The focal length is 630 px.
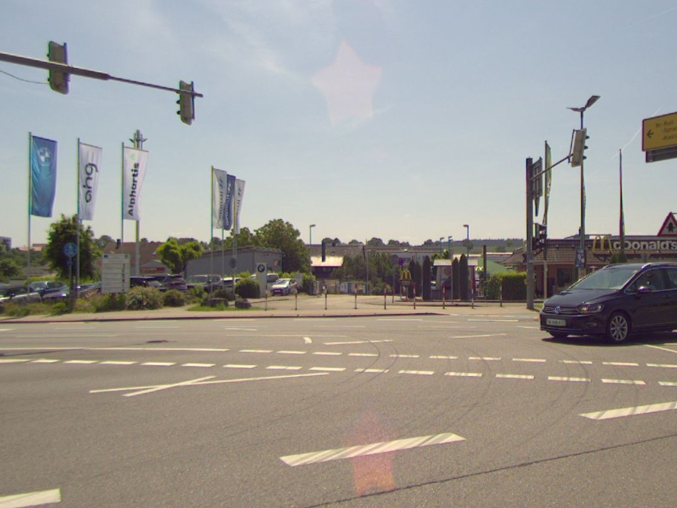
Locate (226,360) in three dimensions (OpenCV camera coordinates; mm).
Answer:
(-1618, 1490, 9246)

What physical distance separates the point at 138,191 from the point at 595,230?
32.5m

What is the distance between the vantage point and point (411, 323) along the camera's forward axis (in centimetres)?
1625

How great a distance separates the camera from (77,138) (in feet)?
103

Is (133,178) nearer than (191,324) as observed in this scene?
No

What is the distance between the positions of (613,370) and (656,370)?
0.57 metres

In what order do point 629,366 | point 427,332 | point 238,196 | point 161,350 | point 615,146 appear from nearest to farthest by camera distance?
point 629,366
point 161,350
point 427,332
point 615,146
point 238,196

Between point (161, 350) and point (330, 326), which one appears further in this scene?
point (330, 326)

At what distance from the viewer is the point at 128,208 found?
33480 millimetres

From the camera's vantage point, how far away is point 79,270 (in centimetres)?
3278

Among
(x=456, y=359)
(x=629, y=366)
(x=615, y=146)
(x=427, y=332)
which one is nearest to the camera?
(x=629, y=366)

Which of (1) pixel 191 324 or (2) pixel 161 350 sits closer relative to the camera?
(2) pixel 161 350

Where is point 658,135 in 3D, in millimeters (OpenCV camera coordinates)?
(9980, -3523, 18825)

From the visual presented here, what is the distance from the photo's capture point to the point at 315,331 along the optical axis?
1428 centimetres

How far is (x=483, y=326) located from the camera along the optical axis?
15039mm

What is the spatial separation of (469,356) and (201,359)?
402cm

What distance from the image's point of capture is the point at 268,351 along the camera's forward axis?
10256mm

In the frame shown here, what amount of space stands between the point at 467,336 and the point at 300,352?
13.2 ft

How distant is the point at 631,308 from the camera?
40.4ft

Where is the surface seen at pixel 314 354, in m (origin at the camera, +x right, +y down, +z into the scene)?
(-0.38, 1.55, 10.10)

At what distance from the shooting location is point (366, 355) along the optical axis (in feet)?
31.8

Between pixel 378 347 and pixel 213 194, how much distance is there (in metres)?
30.5

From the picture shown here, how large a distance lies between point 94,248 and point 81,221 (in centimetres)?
146
